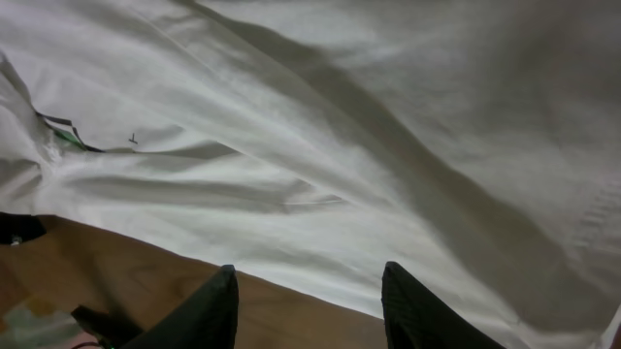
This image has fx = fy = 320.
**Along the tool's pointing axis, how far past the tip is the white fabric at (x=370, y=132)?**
About 0.082 m, forward only.

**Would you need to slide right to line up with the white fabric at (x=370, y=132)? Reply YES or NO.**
YES

